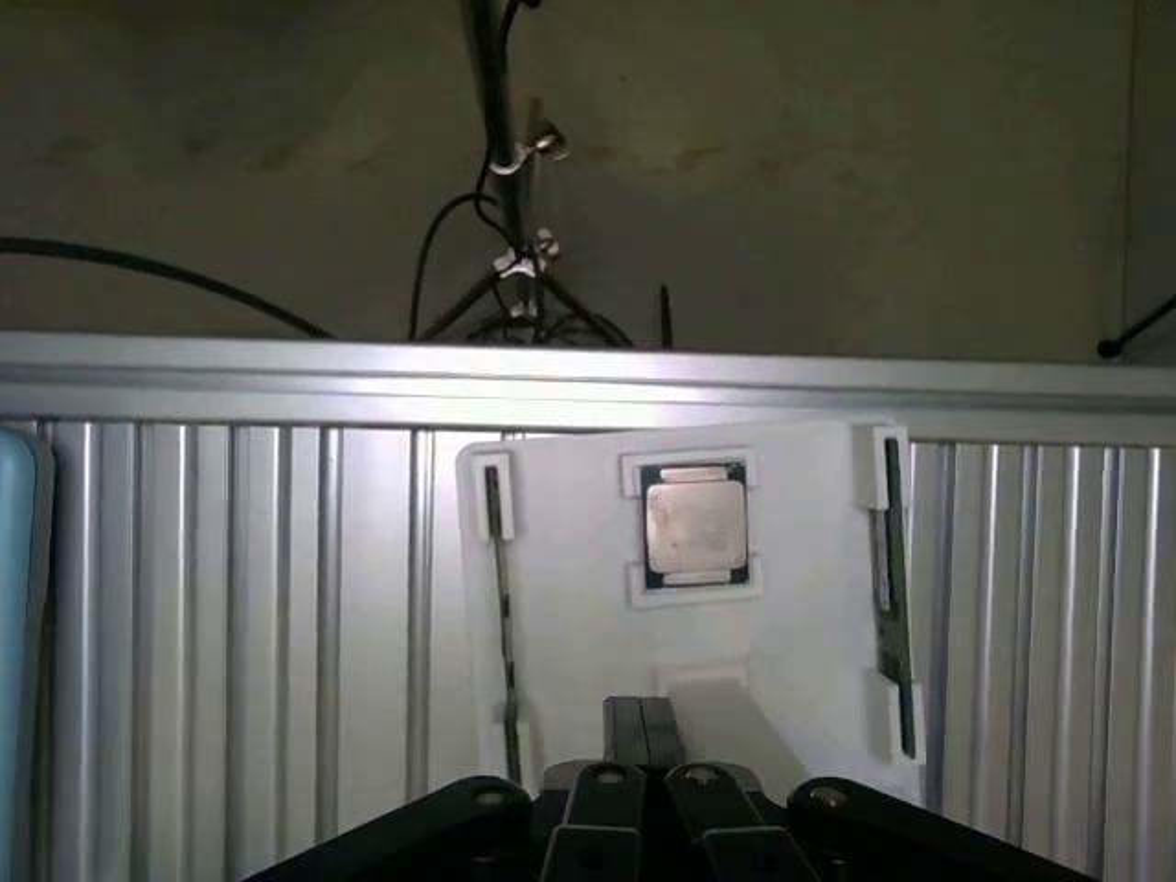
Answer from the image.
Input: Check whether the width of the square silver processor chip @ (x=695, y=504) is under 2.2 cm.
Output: no
